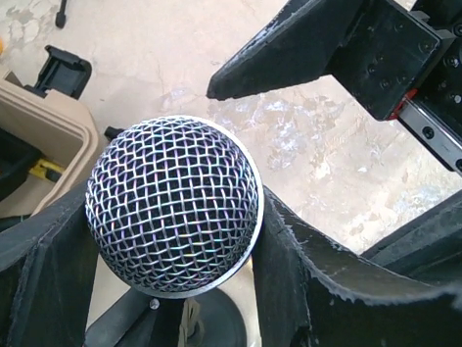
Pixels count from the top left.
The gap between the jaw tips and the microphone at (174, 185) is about 4.8 cm.
